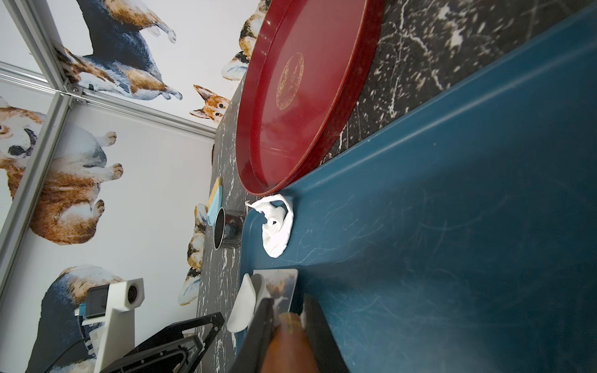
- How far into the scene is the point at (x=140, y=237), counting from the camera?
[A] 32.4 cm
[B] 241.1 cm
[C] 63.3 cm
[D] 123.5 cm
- C
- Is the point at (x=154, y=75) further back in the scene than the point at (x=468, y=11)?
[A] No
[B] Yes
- B
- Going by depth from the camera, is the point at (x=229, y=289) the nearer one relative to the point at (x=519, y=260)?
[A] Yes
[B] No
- B
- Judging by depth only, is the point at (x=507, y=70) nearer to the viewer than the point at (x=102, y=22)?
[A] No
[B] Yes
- B
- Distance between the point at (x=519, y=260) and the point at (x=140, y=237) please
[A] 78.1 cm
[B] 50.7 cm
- A
